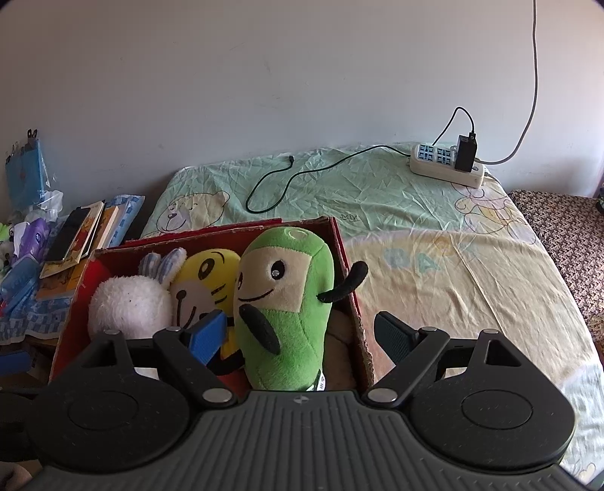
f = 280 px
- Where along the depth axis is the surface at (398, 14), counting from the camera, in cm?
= 40.8
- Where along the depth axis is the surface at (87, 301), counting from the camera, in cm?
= 24.1
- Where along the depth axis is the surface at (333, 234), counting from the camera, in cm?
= 26.0
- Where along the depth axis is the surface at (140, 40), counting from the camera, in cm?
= 40.7
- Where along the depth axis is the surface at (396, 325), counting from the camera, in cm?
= 10.8
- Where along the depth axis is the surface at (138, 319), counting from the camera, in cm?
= 17.7
